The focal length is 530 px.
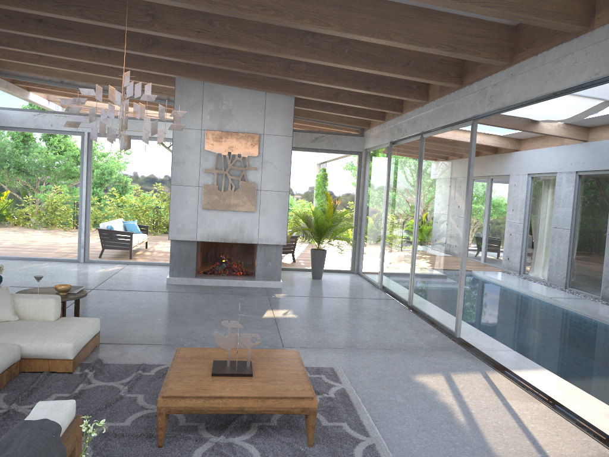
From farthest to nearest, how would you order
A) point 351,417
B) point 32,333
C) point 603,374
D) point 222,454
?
point 603,374
point 32,333
point 351,417
point 222,454

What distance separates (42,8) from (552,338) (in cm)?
751

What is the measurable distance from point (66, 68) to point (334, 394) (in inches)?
299

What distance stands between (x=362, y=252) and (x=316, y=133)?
274 centimetres

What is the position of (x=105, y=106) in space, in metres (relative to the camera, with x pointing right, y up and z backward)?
(-4.08, 2.49, -10.82)

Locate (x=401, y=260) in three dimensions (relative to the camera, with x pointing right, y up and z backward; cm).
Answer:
(165, -55, -903)

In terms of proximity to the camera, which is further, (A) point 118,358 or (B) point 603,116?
(B) point 603,116

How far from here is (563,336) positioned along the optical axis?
7.33 metres

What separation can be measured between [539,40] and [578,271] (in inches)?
291

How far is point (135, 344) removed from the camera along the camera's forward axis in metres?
5.63

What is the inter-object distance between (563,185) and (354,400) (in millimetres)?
8988

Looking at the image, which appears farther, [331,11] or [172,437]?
[331,11]

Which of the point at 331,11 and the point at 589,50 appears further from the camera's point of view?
the point at 331,11

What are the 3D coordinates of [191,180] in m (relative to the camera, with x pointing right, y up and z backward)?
(-1.93, 0.83, -9.05)

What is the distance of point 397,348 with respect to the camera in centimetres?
605

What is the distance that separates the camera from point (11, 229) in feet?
35.3

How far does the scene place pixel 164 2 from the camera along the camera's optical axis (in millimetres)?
4943

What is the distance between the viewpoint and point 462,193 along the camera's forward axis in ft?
22.0

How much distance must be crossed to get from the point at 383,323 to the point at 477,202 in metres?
9.45

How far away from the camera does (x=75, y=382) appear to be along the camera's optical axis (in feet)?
14.5

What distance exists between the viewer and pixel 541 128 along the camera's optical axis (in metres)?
10.6

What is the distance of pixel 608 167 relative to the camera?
32.9ft

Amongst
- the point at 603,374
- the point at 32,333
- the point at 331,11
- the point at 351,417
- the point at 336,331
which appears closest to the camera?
the point at 351,417
